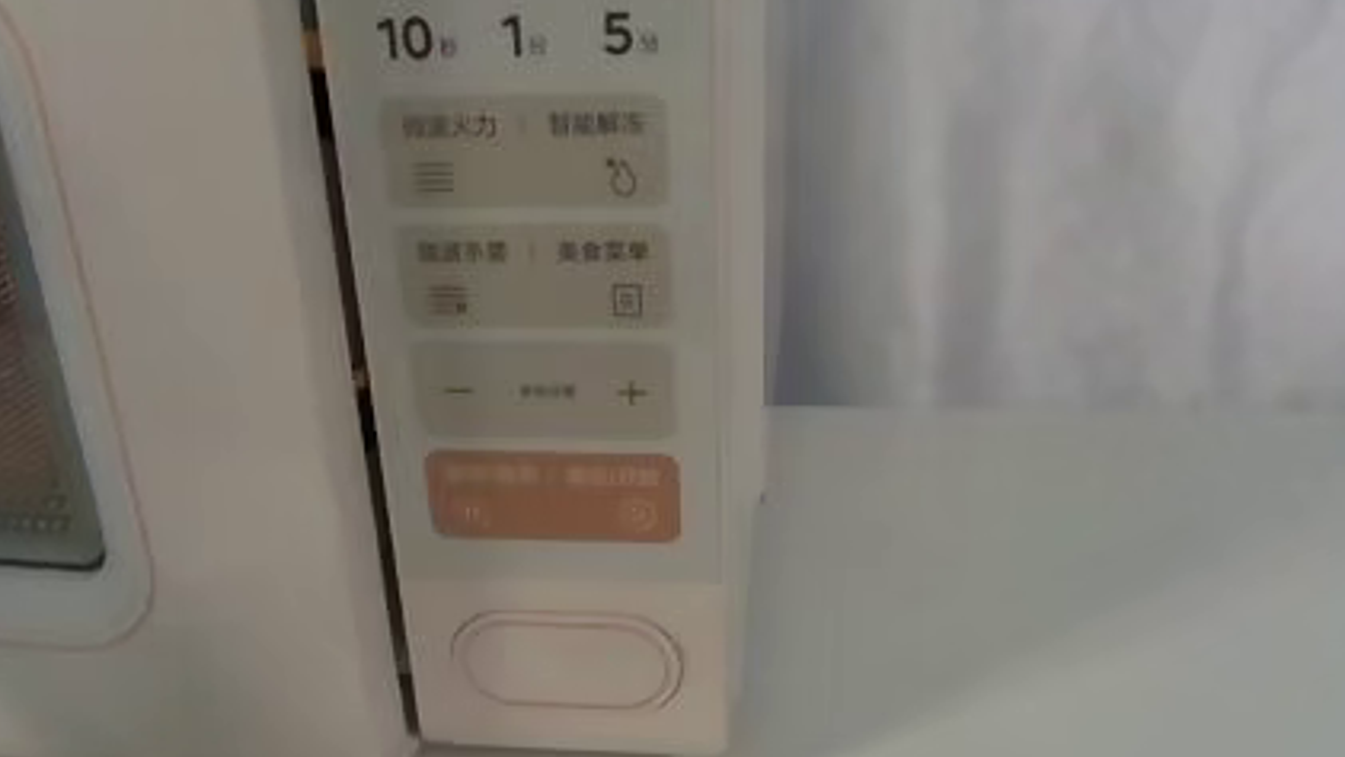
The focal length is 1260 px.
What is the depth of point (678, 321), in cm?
26.7
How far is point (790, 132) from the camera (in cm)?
57.6
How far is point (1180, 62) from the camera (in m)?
0.539
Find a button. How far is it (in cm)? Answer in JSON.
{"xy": [519, 656], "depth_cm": 31.0}
